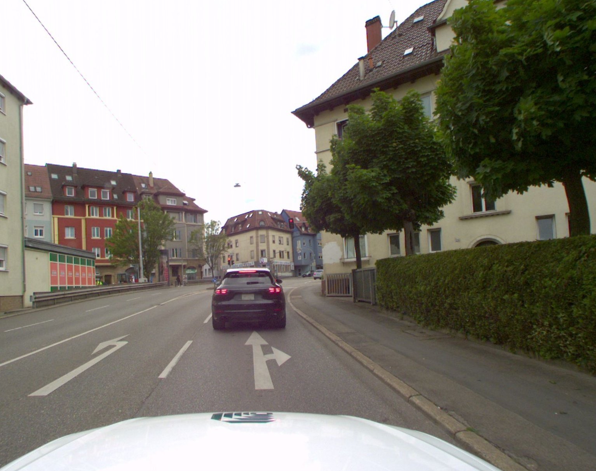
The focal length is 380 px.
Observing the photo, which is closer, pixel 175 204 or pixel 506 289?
pixel 506 289

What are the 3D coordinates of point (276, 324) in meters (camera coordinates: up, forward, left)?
(-2.31, 9.77, 0.62)

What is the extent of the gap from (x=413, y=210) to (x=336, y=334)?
397 centimetres

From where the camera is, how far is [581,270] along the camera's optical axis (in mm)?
4781

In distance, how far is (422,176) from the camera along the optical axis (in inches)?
375

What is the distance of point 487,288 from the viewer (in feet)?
20.8

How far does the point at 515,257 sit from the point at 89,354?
7321mm

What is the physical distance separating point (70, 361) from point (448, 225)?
15.5 m

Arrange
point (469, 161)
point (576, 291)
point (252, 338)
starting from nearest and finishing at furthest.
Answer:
point (576, 291) < point (469, 161) < point (252, 338)

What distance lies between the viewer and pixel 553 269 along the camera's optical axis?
5121mm

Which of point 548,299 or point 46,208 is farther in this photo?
point 46,208

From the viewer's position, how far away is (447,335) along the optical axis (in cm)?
760

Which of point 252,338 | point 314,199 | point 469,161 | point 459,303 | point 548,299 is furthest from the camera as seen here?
point 314,199

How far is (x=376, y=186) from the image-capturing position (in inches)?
359

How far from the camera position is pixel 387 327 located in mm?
8985

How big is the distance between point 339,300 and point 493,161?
11.0 metres

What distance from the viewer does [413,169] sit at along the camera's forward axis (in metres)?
9.31

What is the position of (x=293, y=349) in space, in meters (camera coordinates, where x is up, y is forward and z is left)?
(-2.19, 7.27, 0.13)

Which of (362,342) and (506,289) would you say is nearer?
(506,289)

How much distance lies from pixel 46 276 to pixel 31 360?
19602mm

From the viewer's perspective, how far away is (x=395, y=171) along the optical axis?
31.0ft

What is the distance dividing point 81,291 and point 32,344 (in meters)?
16.9

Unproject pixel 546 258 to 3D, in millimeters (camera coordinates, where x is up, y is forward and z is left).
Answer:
(-317, 5277, -3019)
